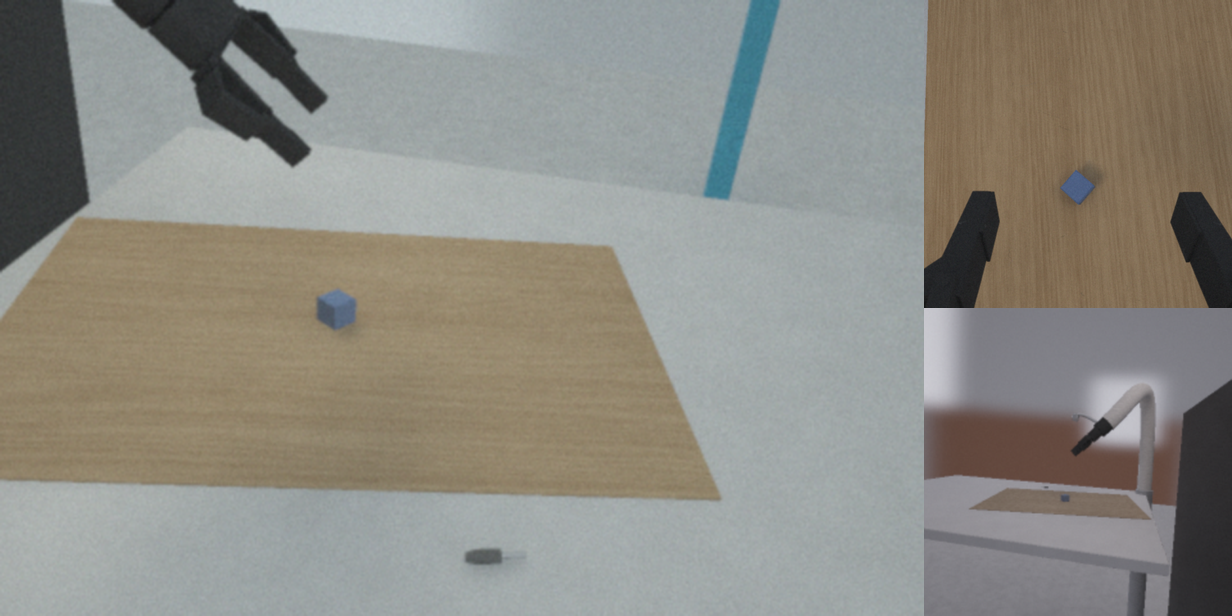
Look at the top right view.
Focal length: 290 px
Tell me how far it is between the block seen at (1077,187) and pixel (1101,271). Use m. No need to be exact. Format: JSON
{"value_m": 0.10}
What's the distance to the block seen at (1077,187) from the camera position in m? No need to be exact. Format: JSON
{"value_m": 0.30}
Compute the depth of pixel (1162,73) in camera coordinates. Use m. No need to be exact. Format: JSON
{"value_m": 0.34}
